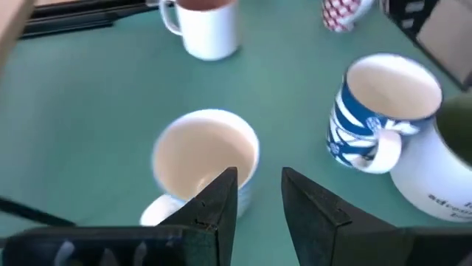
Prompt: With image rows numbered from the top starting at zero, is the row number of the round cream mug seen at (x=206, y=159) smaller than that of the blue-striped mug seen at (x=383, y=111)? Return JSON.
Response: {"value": "no"}

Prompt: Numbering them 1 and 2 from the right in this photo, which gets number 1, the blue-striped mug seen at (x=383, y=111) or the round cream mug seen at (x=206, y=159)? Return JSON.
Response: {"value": "the blue-striped mug"}

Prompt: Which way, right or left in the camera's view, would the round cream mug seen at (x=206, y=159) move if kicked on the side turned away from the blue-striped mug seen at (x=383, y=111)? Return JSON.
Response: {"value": "right"}

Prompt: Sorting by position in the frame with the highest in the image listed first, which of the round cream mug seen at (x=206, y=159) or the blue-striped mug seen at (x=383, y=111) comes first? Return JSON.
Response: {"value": "the blue-striped mug"}

